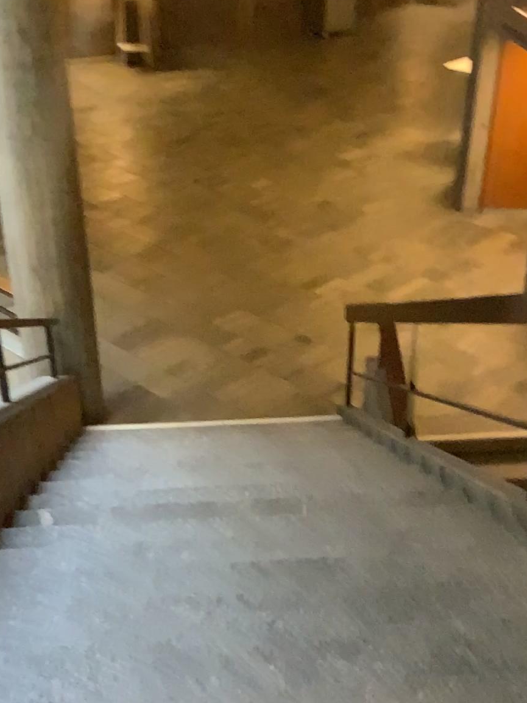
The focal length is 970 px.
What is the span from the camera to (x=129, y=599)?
2.77 m

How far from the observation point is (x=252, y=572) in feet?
9.90

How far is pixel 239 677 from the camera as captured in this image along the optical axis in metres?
2.13

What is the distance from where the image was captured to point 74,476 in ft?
14.5

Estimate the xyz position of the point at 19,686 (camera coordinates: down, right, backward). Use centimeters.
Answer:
(73, -53, -208)

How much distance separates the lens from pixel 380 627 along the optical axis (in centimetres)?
244

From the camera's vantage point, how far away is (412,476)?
432 centimetres

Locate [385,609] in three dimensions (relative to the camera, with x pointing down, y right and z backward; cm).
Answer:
(70, 33, -259)

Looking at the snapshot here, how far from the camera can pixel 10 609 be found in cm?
268

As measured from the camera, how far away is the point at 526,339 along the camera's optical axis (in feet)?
11.7

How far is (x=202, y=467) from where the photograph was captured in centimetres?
451

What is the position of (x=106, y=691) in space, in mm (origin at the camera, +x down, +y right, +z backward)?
(734, -340, -2052)
